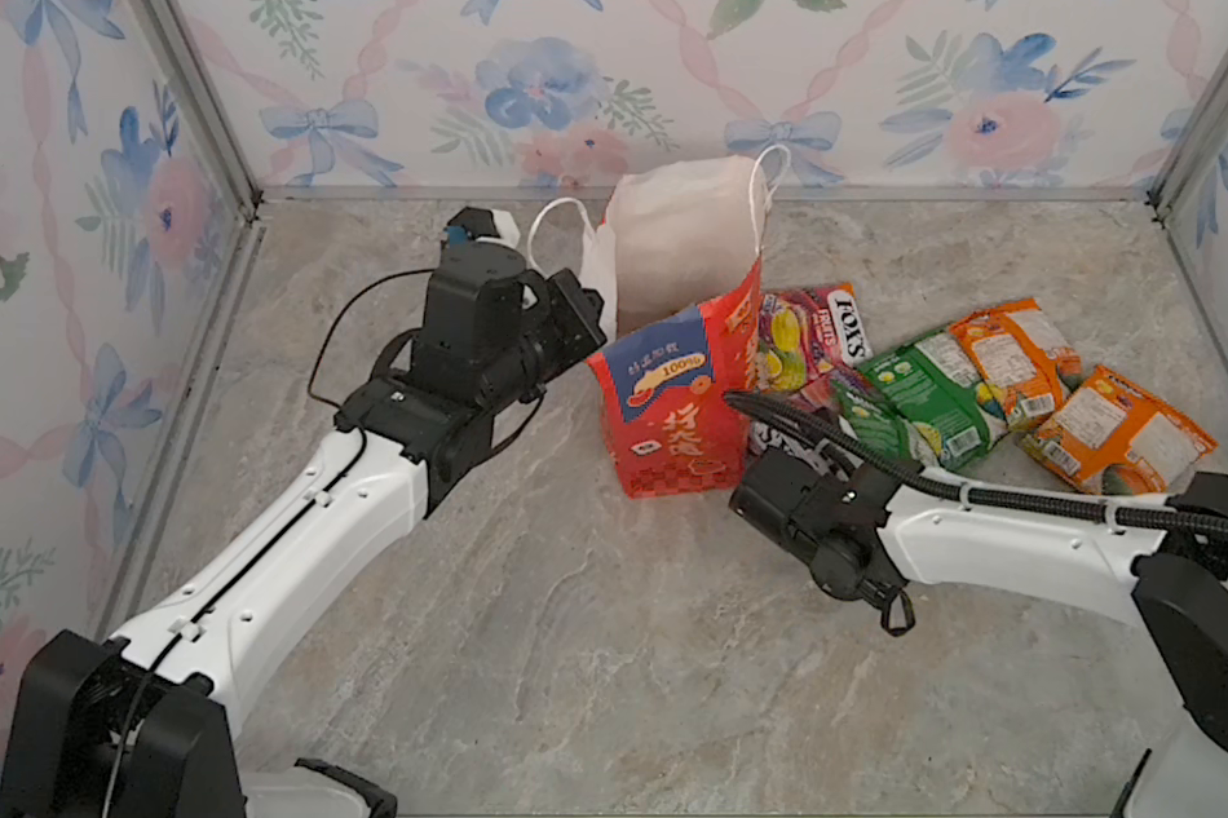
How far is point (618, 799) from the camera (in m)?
0.796
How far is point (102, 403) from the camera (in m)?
0.963
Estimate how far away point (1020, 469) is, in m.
0.991
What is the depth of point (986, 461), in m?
0.989
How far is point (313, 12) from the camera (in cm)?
106.6
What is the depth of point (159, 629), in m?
0.446
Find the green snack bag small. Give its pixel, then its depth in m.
(933, 381), 1.022 m
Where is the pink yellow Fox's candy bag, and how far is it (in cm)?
(809, 336), 106.3 cm
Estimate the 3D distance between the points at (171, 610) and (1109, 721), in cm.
76.2
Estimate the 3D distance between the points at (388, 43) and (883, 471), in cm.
76.3
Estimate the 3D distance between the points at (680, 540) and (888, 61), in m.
0.597
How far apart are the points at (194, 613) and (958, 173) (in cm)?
105.7
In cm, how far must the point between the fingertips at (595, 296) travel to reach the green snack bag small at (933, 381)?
40.7
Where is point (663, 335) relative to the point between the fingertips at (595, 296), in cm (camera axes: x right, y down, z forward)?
5.8, 3.1, -4.4
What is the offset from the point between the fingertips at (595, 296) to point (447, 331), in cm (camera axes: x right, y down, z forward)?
-8.2, 2.2, -21.3
